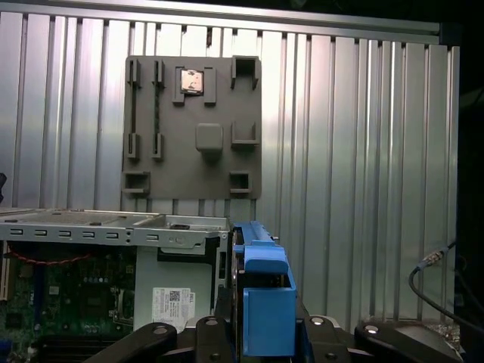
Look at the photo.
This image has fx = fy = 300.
- More than 10 cm wide: is that true of the grey fixture plate at pixel <185, 158>?
Options: No | Yes
- Yes
- How far back from the lens is the motherboard?
Options: 60.6 cm | 30.3 cm | 21.4 cm | 42.8 cm
- 42.8 cm
